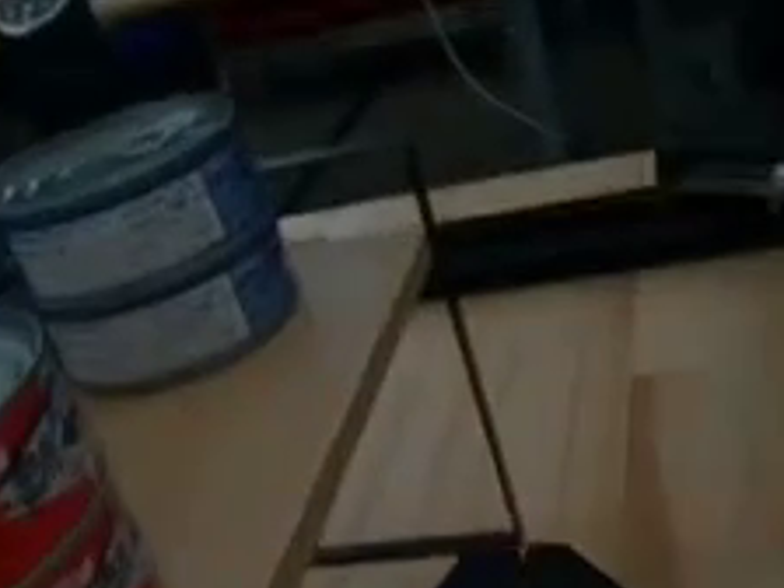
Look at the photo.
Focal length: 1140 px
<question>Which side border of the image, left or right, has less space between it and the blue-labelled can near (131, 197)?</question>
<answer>Left</answer>
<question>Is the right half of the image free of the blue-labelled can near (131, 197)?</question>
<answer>Yes</answer>
